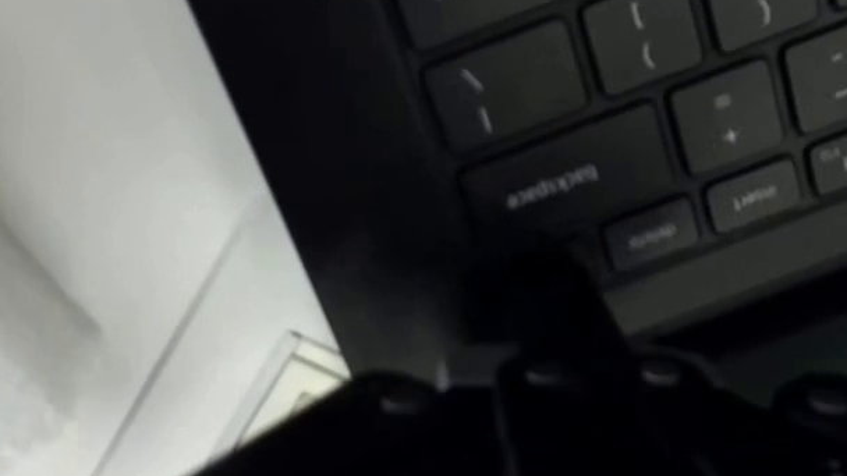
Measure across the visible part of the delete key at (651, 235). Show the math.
Actual span ≈ 1.6 cm
Edge pixels: (607, 252), (696, 218)
Span in the image = √((696 - 607)² + (252 - 218)²) = 95 px
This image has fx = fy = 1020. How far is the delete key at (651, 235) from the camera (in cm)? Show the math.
Depth = focal length · actual span / span in the image = 1020 · 1.6 / 95 = 17.2 cm
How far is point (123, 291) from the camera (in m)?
0.178
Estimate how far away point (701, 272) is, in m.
0.173
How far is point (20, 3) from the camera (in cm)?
15.8
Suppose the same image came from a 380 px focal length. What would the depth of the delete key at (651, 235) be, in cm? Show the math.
Depth = focal length · actual span / span in the image = 380 · 1.6 / 95 = 6.4 cm
